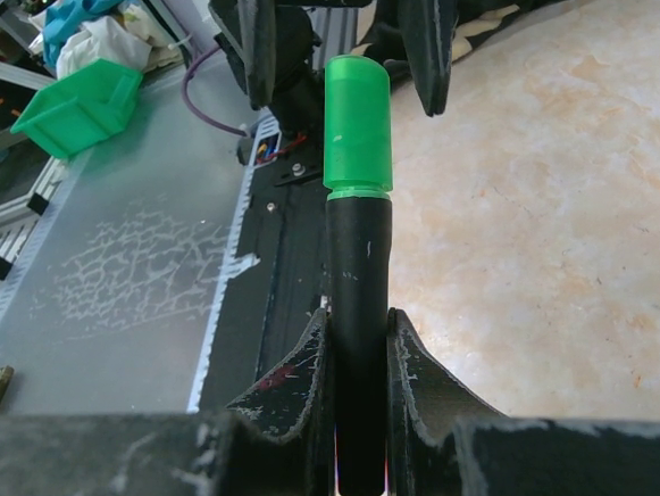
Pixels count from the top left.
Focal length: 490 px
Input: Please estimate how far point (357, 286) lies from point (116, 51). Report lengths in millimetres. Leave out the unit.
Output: 924
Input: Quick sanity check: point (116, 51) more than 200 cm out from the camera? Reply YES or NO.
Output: NO
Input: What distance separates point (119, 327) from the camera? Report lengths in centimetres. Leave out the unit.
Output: 52.7
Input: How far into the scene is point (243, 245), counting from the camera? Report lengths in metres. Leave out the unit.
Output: 0.508
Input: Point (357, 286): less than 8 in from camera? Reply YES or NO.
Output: YES
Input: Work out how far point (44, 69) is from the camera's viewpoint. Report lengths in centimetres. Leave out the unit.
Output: 302.9
